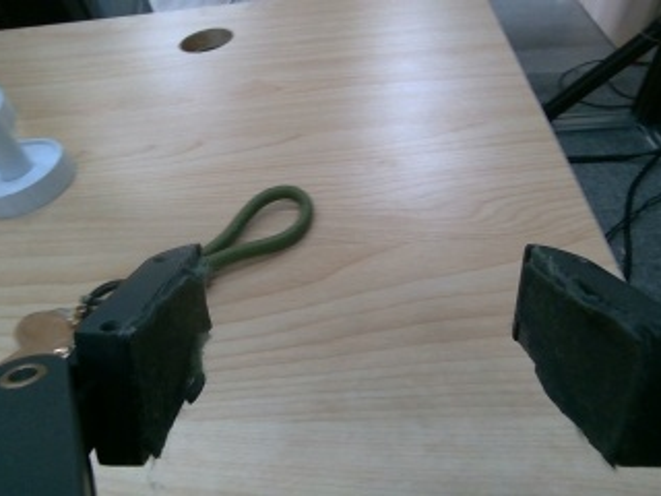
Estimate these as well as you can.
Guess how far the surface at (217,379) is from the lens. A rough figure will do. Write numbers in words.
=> one hundred eighty millimetres
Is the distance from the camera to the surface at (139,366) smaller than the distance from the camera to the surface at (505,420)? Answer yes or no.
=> yes
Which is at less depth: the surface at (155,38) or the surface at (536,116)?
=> the surface at (536,116)
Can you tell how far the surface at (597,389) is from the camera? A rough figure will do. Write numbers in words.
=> seventy-four millimetres
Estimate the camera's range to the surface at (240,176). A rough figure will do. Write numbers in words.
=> two hundred sixty-six millimetres
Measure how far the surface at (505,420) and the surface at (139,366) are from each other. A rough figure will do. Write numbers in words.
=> one hundred thirty-four millimetres
